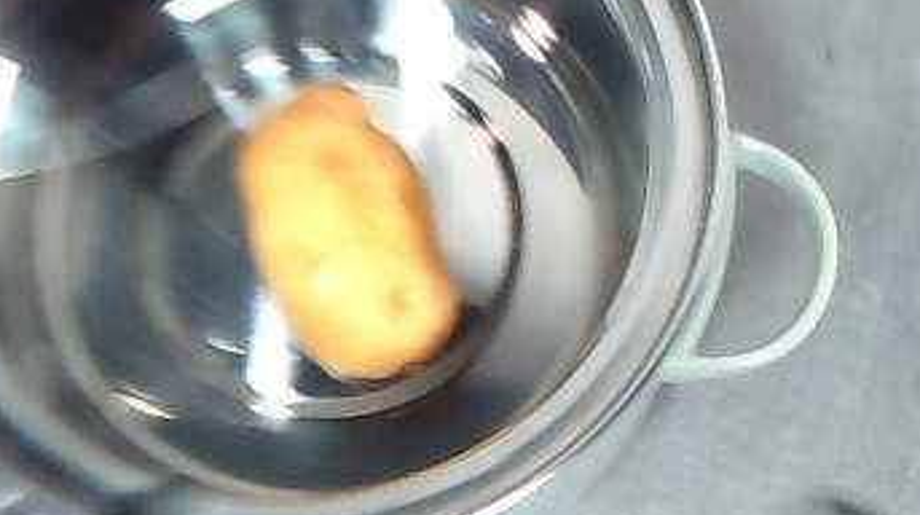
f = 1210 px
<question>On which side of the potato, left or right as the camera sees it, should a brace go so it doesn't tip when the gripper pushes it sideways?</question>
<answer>left</answer>
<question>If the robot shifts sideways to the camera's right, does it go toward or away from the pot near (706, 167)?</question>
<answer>toward</answer>
